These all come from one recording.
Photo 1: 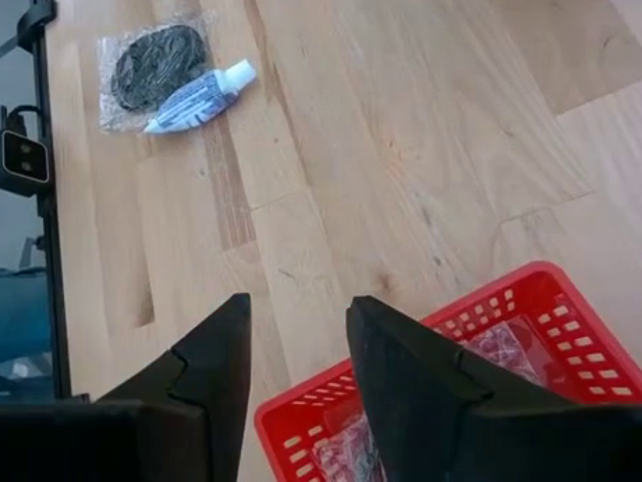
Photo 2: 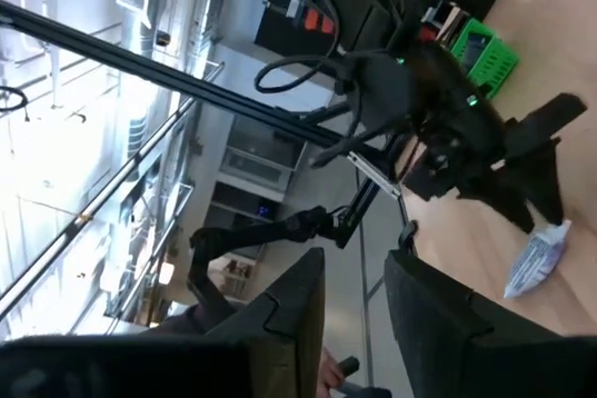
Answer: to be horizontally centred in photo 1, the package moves right.
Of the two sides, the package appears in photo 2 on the right.
